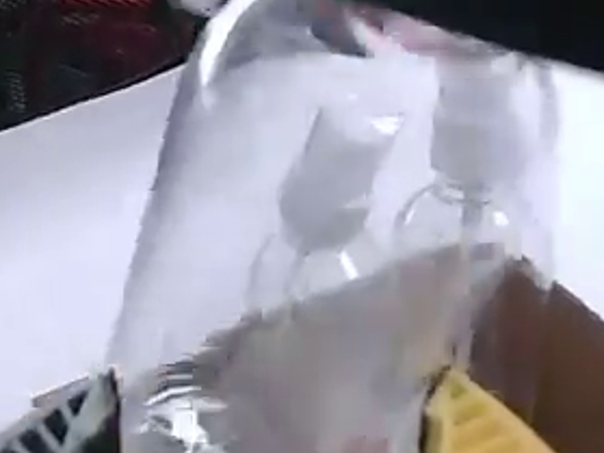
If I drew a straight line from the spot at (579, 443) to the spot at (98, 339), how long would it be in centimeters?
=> About 16.6 cm, straight-line.
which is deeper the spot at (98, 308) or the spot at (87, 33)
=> The spot at (87, 33), by depth.
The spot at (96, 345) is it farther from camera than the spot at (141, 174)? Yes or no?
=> No
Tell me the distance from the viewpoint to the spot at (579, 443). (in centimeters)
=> 30.8 cm, roughly.
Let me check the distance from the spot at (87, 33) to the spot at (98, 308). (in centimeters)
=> Somewhere around 34.1 cm.
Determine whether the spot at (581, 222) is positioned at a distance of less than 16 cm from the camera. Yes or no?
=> No
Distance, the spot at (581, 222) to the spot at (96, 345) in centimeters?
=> Somewhere around 19.0 cm.
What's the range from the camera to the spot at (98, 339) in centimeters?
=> It's about 35.6 cm away.
